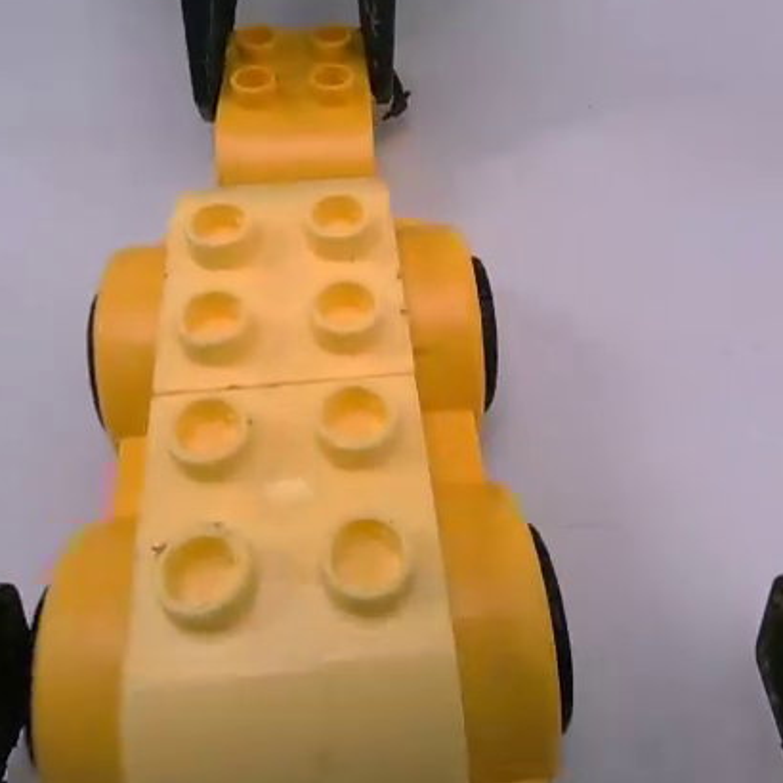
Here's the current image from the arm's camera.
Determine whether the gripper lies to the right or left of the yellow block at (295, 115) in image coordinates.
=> Right
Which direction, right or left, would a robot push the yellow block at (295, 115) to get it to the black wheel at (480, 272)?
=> Right
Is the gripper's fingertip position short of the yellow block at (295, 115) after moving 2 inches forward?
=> Yes
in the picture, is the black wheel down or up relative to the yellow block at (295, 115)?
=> Down
